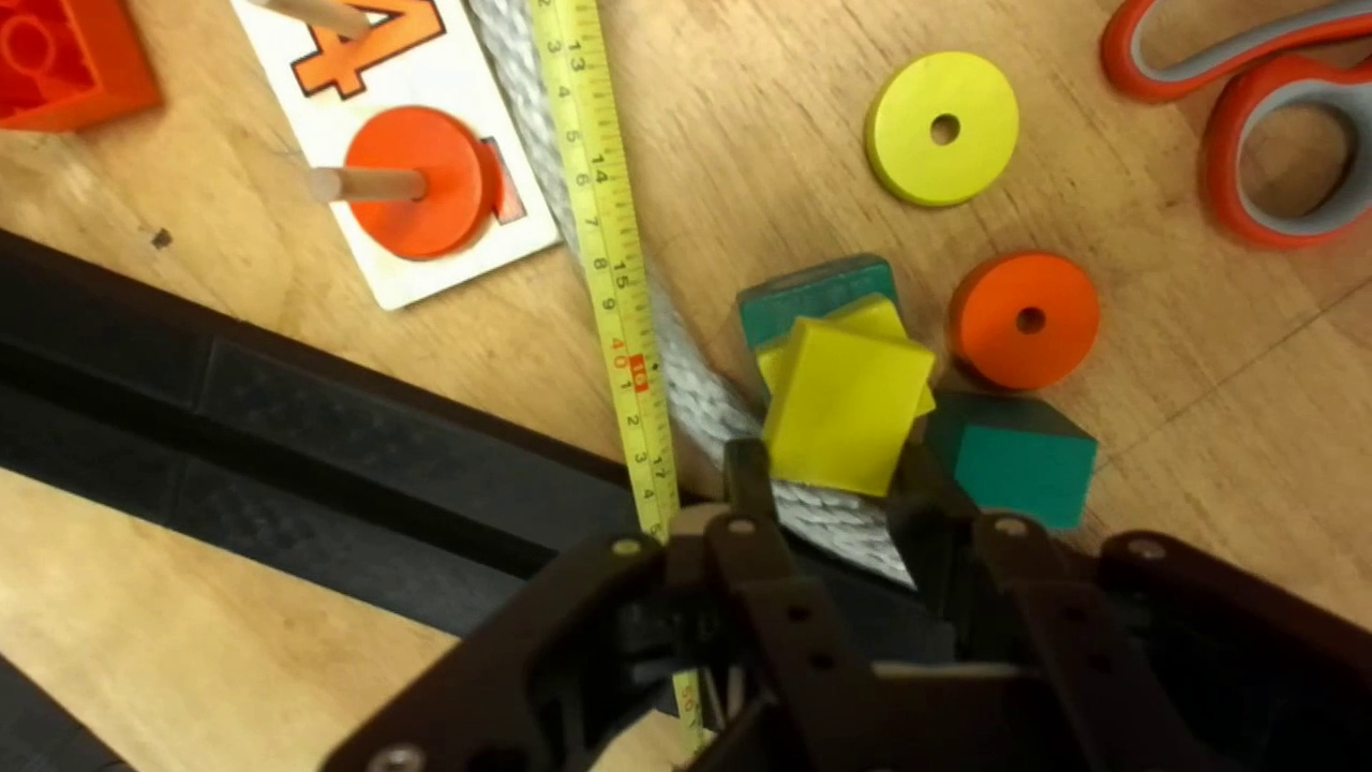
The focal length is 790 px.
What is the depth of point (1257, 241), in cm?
19.9
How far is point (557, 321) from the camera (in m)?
0.224
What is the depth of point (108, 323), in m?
0.217
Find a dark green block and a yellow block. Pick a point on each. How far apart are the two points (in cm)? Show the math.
Dark green block: pixel (816, 300), depth ≈ 18.9 cm
Yellow block: pixel (851, 409), depth ≈ 16.4 cm
Gap in the image plane ≈ 2.6 cm
Depth gap = 18.9 - 16.4 = 2.5 cm
Total distance = sqrt(gap in the image plane^2 + depth gap^2) = sqrt(2.6^2 + 2.5^2) = 3.6 cm
